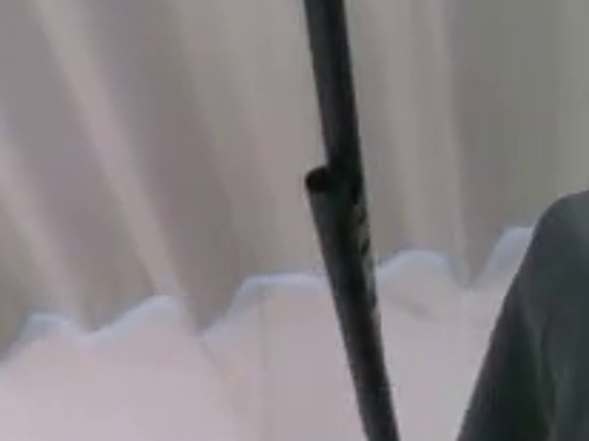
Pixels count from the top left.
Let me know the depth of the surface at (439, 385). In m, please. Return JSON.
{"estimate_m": 1.375}

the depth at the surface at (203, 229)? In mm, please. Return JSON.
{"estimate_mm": 1459}

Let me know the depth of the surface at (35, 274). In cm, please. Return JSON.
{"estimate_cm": 150.7}

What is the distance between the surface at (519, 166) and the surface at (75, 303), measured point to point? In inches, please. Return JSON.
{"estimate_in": 28.5}

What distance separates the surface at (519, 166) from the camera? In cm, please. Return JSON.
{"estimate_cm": 145.6}

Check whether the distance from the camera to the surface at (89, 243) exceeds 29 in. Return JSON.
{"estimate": true}

